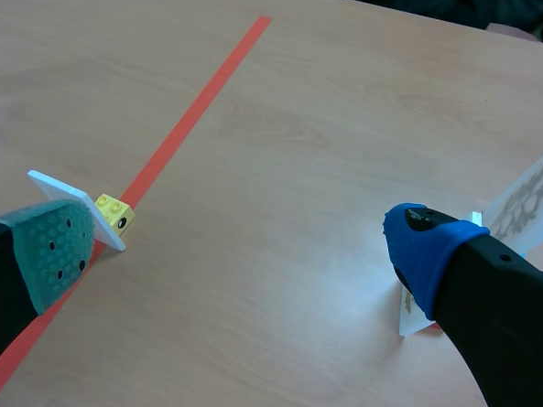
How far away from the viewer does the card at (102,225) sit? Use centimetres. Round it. 30 cm.
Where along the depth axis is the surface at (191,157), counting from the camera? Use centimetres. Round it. 40 cm.
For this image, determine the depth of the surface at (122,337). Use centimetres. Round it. 30 cm.
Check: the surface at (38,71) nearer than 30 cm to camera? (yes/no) No.
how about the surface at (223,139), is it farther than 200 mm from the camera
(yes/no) Yes.
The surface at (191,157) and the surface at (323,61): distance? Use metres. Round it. 0.23 m.
